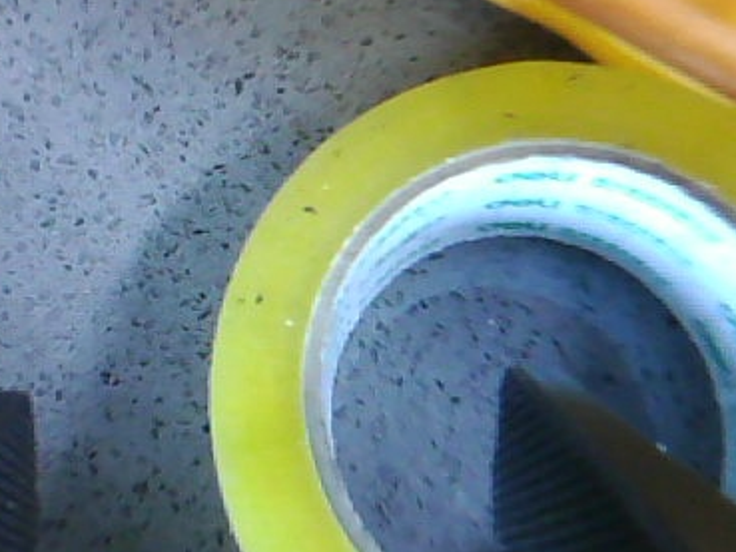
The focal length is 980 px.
In this picture, how far from the camera is the spot at pixel x=308, y=523? Answer in inches. Leave out the unit. 6.2
what depth is the spot at pixel x=248, y=126 at
Answer in inches. Leave out the unit. 8.9
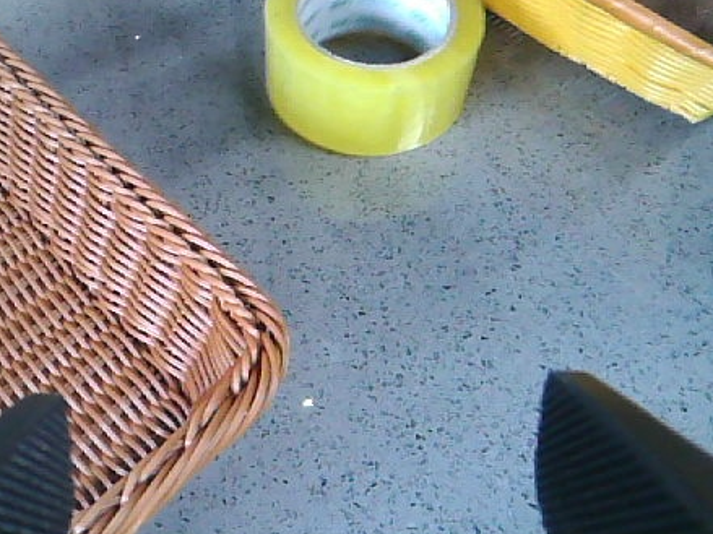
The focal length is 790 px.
In this picture, how far from the camera is the spot at pixel x=330, y=297? Answer in inches. Leave out the unit. 14.2
what depth is the spot at pixel x=172, y=33 at
Answer in inches. Leave out the unit. 18.5
